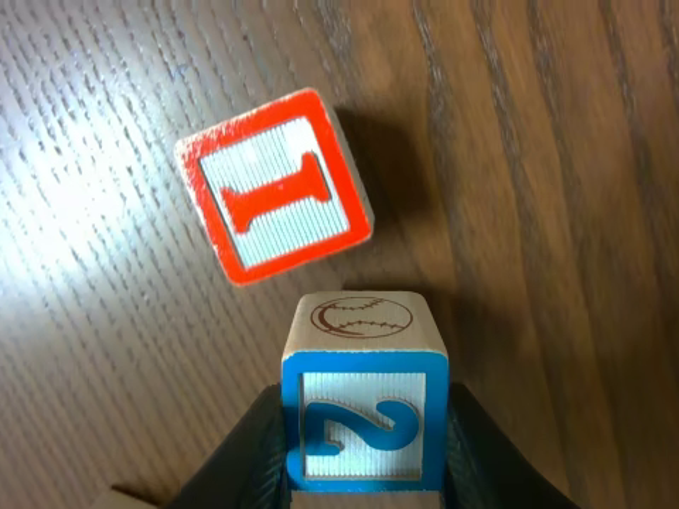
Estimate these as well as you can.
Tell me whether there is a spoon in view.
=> No, there is no spoon in view.
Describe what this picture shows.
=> A dark gripper holds a blue-bordered toy block with a baseball drawing on its side, next to a red-bordered block on a wood-grain surface.
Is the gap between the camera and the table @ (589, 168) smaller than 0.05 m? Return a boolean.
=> False
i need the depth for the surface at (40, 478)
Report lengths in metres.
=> About 0.138 m.
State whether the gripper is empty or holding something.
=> Holding something
